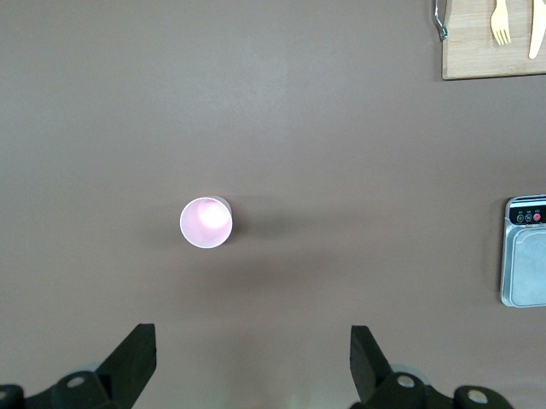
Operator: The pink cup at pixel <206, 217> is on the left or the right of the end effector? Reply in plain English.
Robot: With respect to the fingers, the pink cup at pixel <206, 217> is located on the left.
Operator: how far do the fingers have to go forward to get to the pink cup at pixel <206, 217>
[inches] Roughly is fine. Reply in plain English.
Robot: The fingertips would draw even with the pink cup at pixel <206, 217> after a forward move of 15 in.
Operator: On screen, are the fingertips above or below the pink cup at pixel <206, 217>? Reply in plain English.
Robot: The fingertips appear below the pink cup at pixel <206, 217> in the picture.
